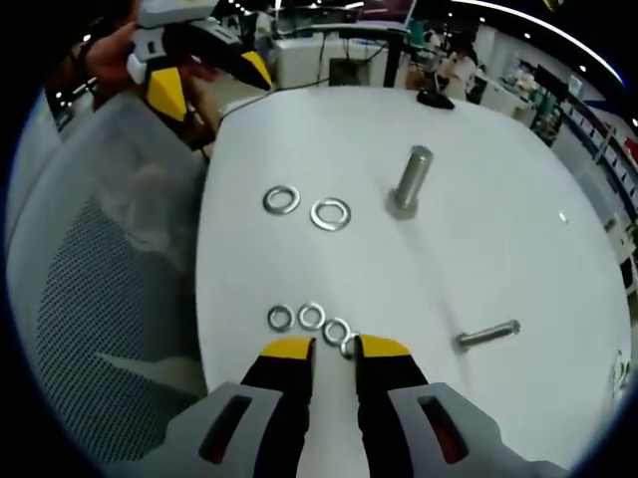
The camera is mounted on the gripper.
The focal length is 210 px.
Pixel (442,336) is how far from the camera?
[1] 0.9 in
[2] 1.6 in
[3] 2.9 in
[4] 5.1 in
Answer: [4]
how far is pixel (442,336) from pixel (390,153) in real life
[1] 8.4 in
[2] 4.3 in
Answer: [1]
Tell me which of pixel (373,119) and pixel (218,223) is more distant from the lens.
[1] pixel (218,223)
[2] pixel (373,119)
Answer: [2]
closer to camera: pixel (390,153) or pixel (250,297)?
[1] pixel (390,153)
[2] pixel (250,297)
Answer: [2]
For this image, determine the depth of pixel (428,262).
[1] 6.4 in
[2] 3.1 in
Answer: [1]
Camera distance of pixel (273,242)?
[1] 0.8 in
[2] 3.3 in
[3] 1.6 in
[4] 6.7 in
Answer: [4]
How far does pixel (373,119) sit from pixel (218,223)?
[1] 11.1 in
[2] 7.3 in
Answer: [1]
